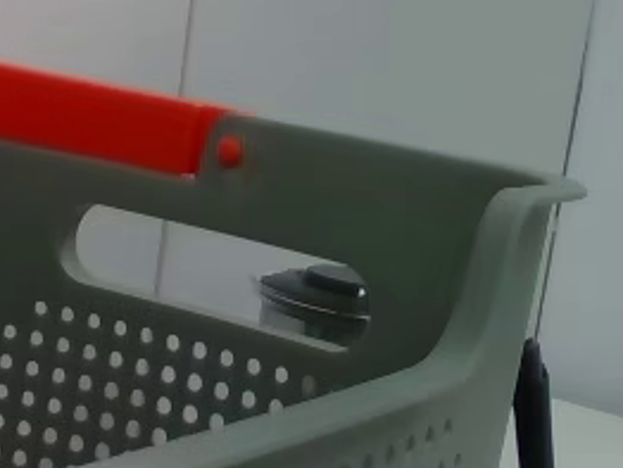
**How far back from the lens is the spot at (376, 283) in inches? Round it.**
16

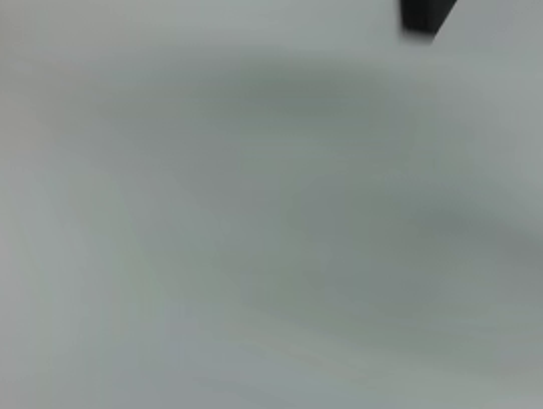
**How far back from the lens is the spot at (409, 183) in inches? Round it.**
17

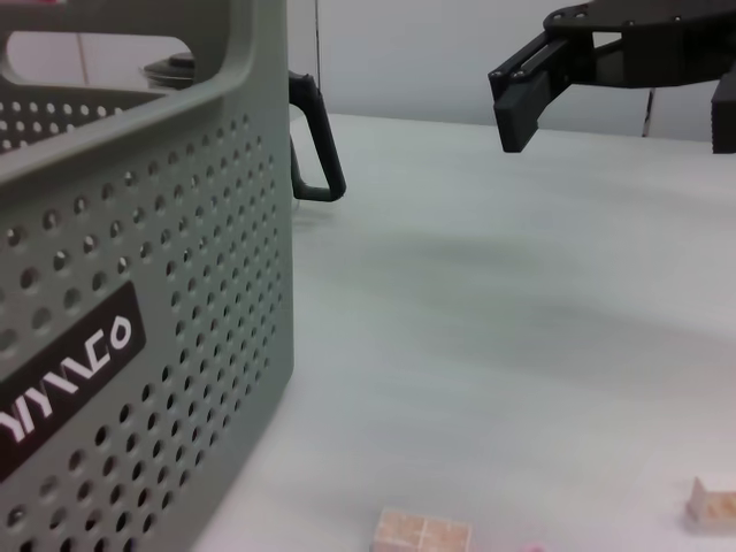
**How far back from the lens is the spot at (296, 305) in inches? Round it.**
17

